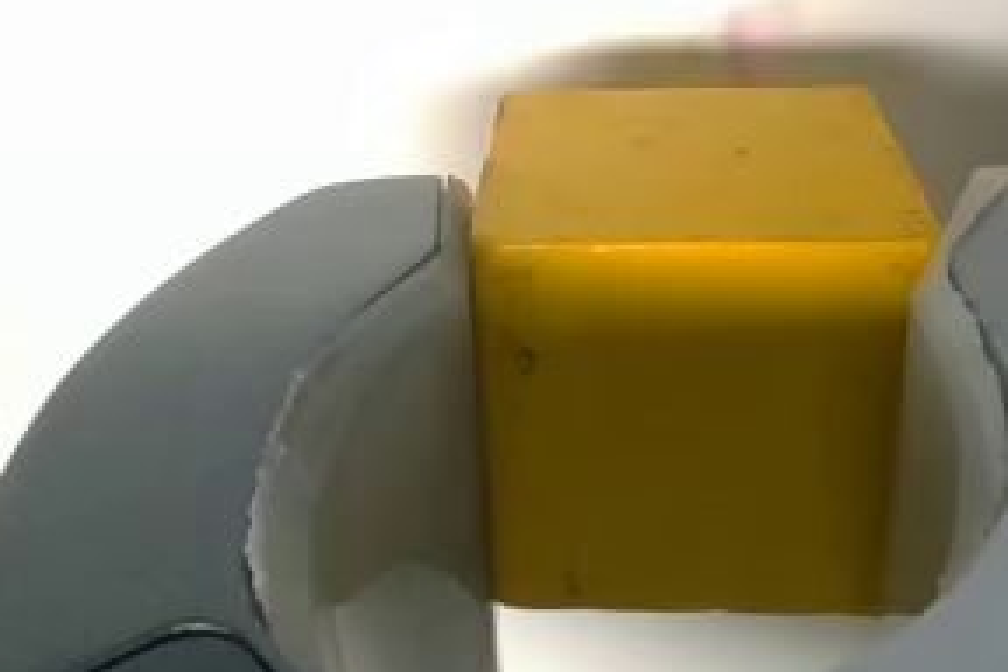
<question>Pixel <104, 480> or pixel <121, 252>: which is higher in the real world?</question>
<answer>Pixel <104, 480>.</answer>
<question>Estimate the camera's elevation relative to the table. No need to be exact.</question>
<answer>7 inches.</answer>
